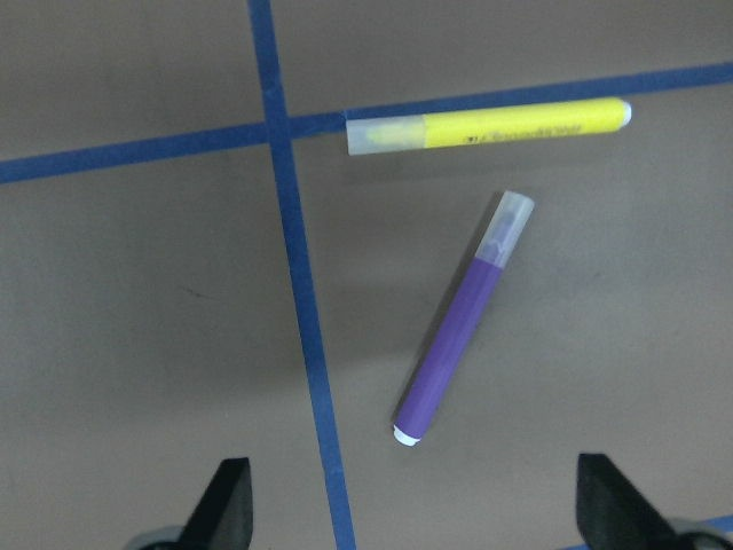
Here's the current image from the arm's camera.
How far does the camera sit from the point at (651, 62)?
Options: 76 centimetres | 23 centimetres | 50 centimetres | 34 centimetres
23 centimetres
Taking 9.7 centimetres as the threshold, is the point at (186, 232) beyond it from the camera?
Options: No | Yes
Yes
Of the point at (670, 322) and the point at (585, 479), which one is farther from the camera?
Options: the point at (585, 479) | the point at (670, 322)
the point at (670, 322)
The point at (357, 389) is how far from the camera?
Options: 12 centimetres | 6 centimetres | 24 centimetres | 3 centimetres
24 centimetres
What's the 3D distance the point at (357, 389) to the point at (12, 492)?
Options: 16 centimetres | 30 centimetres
16 centimetres
